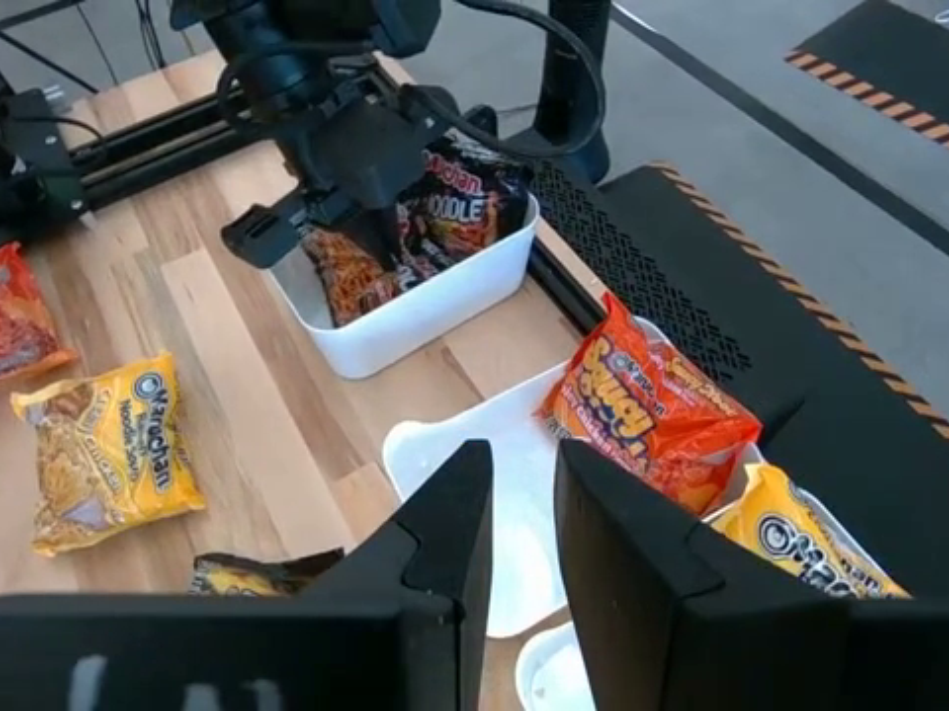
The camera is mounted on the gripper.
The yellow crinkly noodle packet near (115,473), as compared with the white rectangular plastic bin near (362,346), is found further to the left in the image.
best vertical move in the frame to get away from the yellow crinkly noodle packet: up
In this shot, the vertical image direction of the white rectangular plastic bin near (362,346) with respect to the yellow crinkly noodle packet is up.
